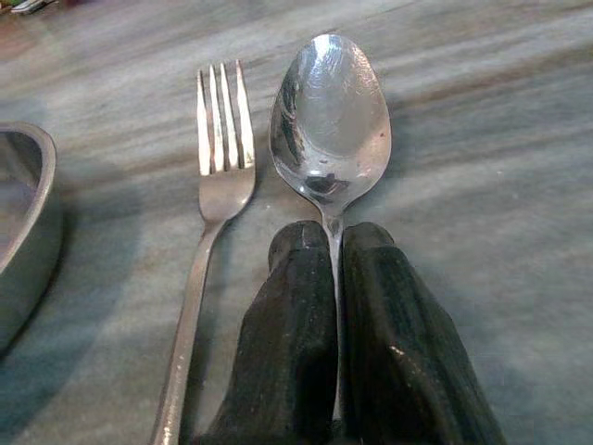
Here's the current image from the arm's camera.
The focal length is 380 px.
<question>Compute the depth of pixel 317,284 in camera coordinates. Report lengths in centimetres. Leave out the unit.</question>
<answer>7.2</answer>
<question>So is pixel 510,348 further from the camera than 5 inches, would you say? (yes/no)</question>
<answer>No.</answer>
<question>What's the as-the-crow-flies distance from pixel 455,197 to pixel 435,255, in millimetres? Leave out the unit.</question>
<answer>20</answer>
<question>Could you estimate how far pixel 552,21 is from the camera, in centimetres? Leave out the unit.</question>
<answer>14.3</answer>
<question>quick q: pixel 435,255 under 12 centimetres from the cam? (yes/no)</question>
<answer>Yes.</answer>
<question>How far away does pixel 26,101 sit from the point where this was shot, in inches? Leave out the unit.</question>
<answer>9.4</answer>
